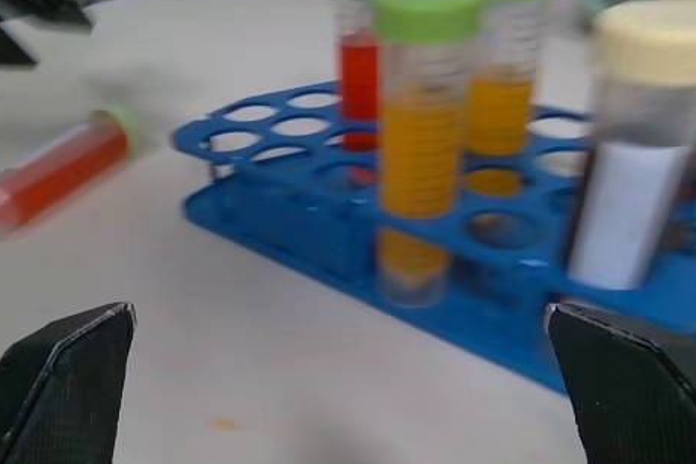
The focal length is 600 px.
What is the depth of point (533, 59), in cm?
22.7
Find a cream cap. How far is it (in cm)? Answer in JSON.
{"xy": [672, 41], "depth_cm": 13.6}
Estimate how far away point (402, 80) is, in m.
0.189
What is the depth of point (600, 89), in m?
0.153
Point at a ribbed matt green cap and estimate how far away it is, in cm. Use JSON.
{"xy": [417, 11], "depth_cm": 17.3}
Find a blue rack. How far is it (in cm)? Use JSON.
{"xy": [283, 197], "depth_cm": 25.4}
